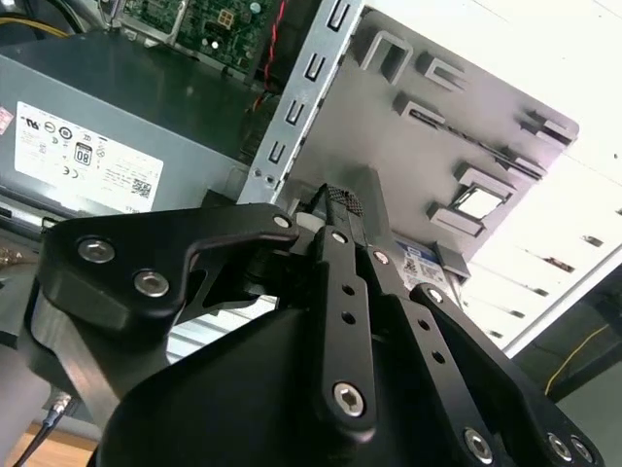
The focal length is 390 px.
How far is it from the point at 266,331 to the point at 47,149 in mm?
196

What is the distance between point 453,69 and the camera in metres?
0.301

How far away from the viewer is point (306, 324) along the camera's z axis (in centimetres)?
9.0

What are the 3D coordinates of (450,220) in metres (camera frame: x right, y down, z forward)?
(0.141, -0.010, 0.384)

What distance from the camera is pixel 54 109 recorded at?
0.197 m

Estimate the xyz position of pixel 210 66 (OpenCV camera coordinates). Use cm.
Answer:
(-8.1, -13.4, 31.4)

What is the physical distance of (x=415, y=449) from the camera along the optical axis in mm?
71

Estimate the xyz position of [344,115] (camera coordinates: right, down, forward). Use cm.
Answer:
(3.1, -10.3, 34.4)

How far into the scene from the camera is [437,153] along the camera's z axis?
0.357 m

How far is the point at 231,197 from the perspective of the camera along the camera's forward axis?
219 mm

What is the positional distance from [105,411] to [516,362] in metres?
1.994

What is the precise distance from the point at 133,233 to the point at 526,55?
0.351m

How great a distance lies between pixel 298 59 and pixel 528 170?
0.261 metres

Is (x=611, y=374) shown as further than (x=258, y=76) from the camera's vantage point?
Yes

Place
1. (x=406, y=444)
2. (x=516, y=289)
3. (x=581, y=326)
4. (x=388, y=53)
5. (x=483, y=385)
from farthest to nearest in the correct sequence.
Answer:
(x=581, y=326), (x=516, y=289), (x=388, y=53), (x=483, y=385), (x=406, y=444)

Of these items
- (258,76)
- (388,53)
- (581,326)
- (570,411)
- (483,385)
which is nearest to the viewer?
(483,385)

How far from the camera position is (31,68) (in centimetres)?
18.8

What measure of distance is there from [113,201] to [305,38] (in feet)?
0.471

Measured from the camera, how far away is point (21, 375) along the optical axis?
1.243ft

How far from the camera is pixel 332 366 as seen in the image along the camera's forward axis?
0.071 m

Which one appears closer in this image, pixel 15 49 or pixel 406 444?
pixel 406 444

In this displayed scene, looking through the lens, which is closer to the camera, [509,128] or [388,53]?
[388,53]

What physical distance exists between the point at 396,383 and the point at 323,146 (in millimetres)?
298
